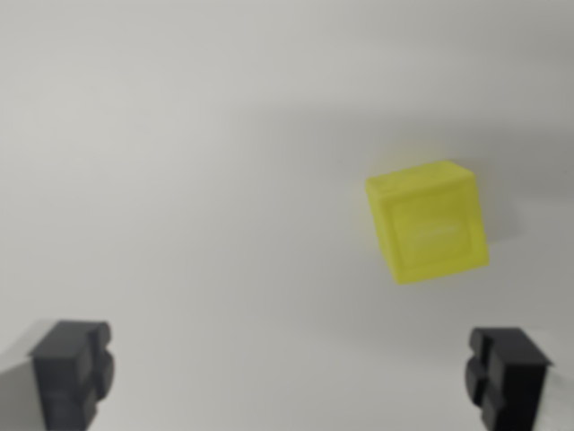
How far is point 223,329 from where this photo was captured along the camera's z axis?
33.3cm

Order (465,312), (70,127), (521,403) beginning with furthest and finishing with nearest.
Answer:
1. (465,312)
2. (70,127)
3. (521,403)

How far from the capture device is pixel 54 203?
31.1cm

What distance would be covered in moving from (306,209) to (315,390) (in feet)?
0.46

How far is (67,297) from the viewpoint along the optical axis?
32.9cm

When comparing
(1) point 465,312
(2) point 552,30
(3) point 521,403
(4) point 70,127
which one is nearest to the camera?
(3) point 521,403

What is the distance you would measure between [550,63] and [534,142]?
1.89 inches

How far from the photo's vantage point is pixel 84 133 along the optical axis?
0.30 metres

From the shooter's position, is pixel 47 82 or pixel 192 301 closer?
pixel 47 82

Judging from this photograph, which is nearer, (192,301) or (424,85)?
(424,85)

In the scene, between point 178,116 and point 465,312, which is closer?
point 178,116

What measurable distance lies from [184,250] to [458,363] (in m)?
0.21

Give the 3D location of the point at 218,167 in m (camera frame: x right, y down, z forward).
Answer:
(-0.050, -0.033, 0.303)

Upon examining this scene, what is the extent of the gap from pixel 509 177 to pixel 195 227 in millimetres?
213

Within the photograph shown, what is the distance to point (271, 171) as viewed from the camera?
302mm

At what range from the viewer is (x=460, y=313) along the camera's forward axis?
325mm

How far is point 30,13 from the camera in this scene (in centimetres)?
28.1

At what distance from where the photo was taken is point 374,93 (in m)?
0.29

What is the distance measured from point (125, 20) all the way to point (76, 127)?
0.07 metres

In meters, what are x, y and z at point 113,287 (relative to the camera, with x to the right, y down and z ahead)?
(-0.129, 0.051, 0.326)

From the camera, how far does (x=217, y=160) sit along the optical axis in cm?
30.2

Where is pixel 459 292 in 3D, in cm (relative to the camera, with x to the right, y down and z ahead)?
(11.7, 5.3, 32.1)

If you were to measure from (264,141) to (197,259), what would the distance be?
0.10 meters
